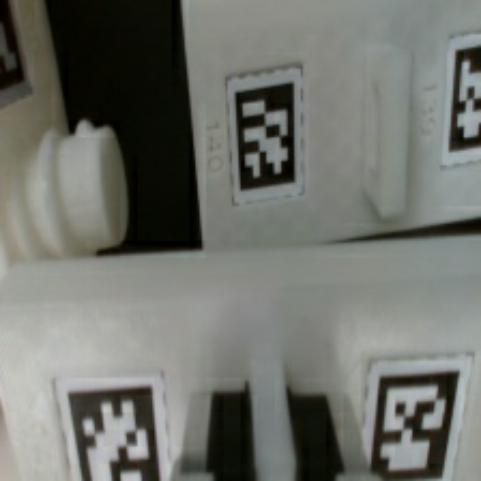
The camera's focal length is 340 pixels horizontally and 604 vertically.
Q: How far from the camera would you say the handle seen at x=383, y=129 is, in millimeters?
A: 104
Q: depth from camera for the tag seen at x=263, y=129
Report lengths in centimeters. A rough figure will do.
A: 12
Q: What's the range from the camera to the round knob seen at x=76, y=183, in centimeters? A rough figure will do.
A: 9
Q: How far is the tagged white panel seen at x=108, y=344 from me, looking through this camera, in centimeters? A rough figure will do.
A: 7
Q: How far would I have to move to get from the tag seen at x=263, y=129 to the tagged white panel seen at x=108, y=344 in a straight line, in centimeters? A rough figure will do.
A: 7
